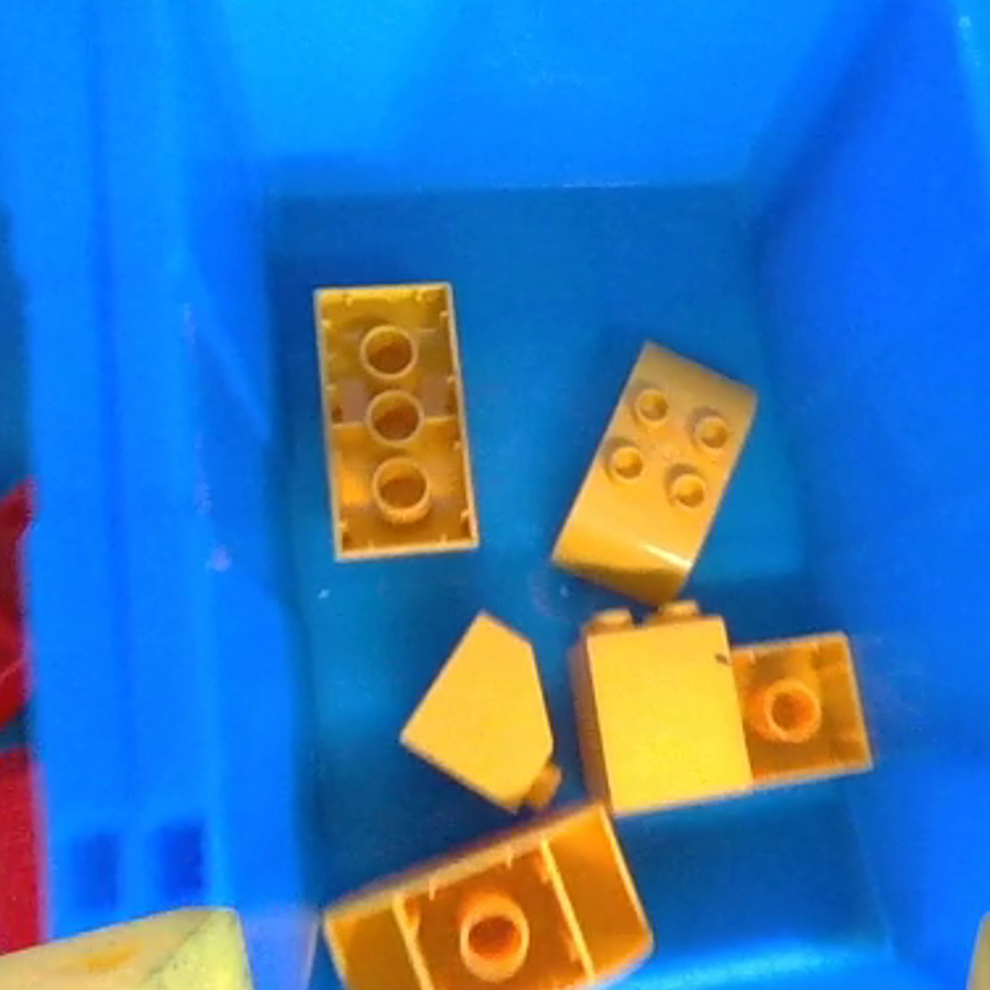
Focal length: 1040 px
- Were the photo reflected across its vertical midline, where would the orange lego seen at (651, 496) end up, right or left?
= left
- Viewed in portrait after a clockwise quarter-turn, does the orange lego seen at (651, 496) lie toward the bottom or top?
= bottom
